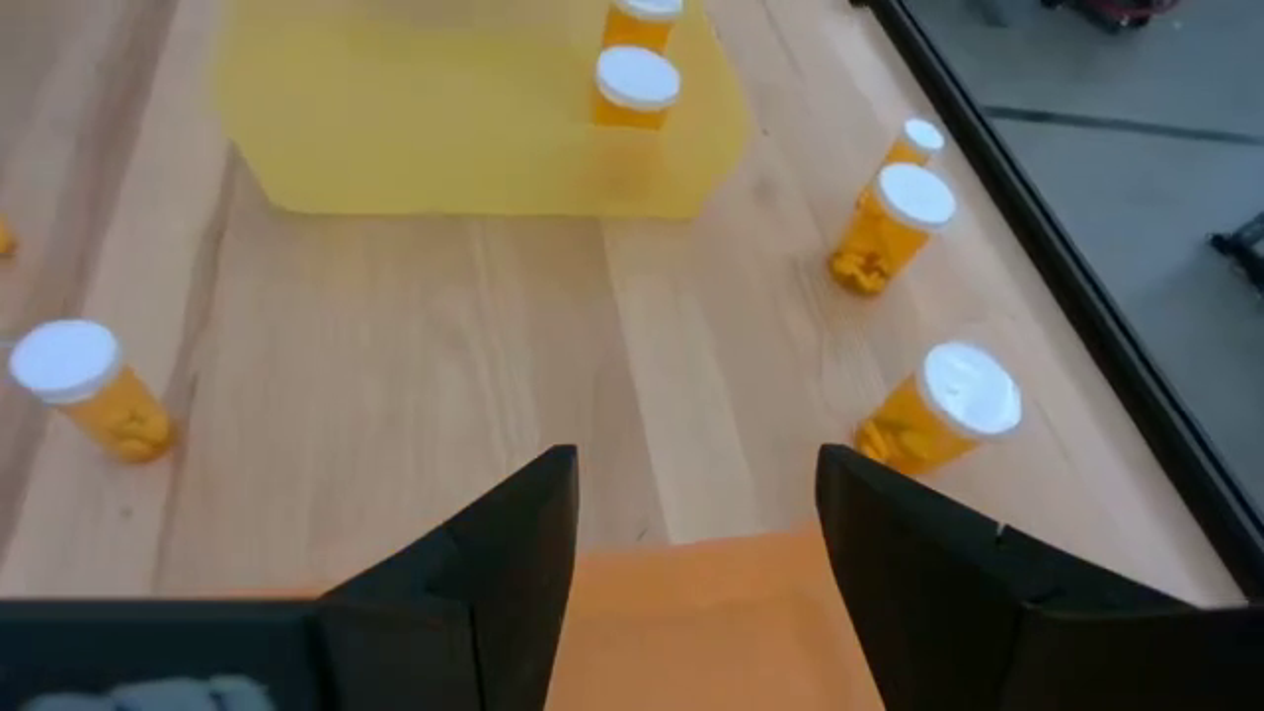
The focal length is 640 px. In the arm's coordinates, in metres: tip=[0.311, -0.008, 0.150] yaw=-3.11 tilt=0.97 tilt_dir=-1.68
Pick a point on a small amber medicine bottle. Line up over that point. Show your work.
Small amber medicine bottle: at (68, 366)
Spot straight below the gripper: (578, 645)
Error right in the picture ≈ -0.169 m
Error up in the picture ≈ 0.061 m
Picture right, in the arm's axes = (cos(yaw), sin(yaw)) = (cos(-3.11), sin(-3.11)) = (-1.000, -0.032)
Picture up, in the arm's axes = (-sin(yaw), cos(yaw)) = (0.032, -1.000)
Move = error right × picture right + error up × picture up = -0.169 × (-1.000, -0.032) + 0.061 × (0.032, -1.000) = (0.171, -0.056) m
Target = tip + move = (0.311, -0.008) + (0.171, -0.056) = (0.482, -0.064) m
Distance to move = √(0.171² + (-0.056)²) = 0.180 m
Lined up to begin with (within 0.02 m)? 0.180 ≥ 0.02, so no
